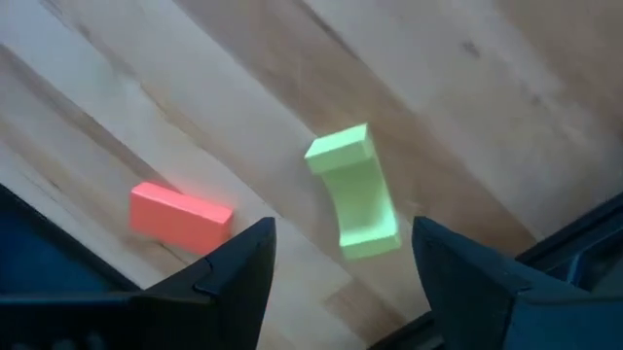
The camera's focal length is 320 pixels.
<question>Measure the gap from the fingertips to the green block at (353, 190).</question>
<answer>about 51mm</answer>
<question>How far ahead along the tool axis is the red block at (179, 216) from the TCP?</question>
<answer>about 74mm</answer>
<question>Left or right: which way must the jaws travel to line up with the red block at (179, 216)?</question>
<answer>left</answer>
